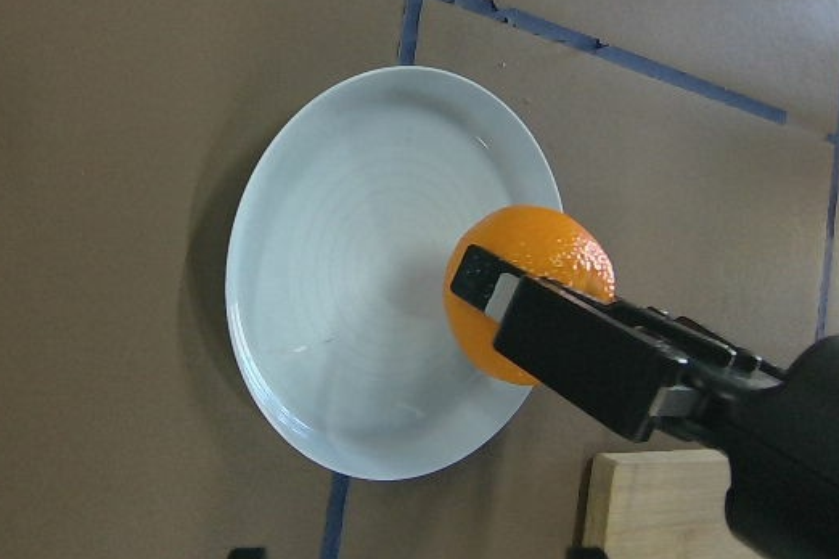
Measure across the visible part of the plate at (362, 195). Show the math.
Real span ~ 18.8 cm
Edge pixels: (351, 474), (421, 67)
Span in the image = sqrt((421 - 351)**2 + (474 - 67)**2) = 413 px
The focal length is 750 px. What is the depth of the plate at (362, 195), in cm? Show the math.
Depth = focal length * real span / span in the image = 750 * 18.8 / 413 = 34.1 cm
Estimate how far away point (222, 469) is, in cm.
31.9
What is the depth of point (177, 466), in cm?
30.9
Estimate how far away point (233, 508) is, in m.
0.32
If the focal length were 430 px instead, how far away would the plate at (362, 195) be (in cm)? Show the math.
Depth = focal length * real span / span in the image = 430 * 18.8 / 413 = 19.6 cm
